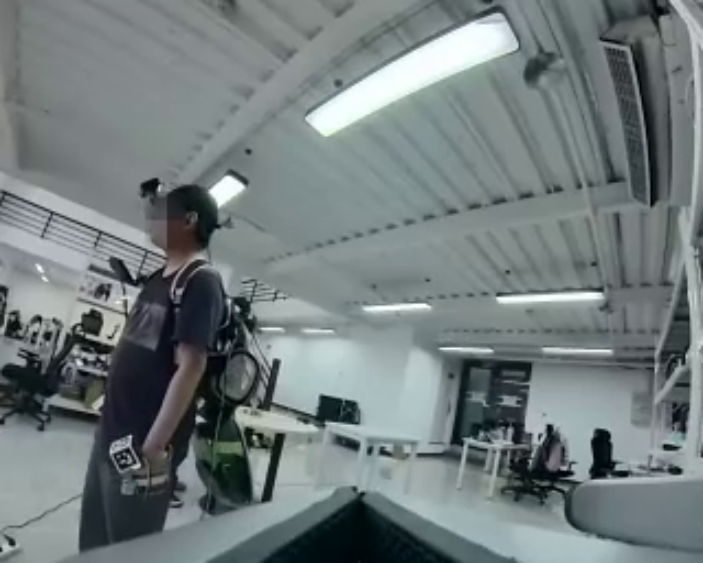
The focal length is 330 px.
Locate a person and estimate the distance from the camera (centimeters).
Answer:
(159, 379), 85.9 centimeters

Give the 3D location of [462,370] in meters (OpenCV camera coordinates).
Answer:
(2.219, 1.737, 6.217)

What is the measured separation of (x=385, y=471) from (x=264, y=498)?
104.82 inches

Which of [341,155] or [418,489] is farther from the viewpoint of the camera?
[418,489]

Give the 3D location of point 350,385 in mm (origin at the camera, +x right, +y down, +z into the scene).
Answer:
(-22, 1903, 5823)

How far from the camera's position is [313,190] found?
327.0 centimetres

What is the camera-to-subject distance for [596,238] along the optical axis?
2.46 meters

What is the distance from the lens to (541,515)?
10.162ft

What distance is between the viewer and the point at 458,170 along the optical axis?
8.491ft

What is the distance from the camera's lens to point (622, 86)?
1.28 metres

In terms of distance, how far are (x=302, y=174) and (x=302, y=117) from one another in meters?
0.71

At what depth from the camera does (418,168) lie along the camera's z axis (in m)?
2.68

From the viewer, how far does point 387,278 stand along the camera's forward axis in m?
4.97

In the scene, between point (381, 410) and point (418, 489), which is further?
point (381, 410)

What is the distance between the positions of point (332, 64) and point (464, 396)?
5935mm

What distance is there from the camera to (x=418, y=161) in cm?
260.0

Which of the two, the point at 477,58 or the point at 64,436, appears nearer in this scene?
the point at 477,58

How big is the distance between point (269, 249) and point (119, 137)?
100.50 inches
